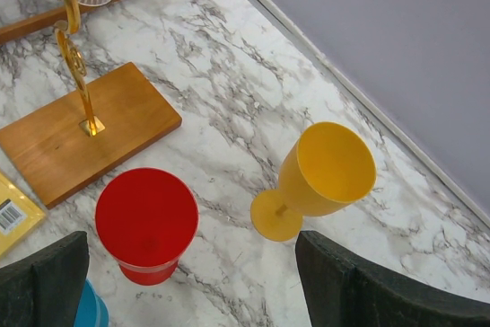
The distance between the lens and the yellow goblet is 15.1 inches.
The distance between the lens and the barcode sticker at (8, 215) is 16.1 inches.
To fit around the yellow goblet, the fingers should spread 2.9 inches.
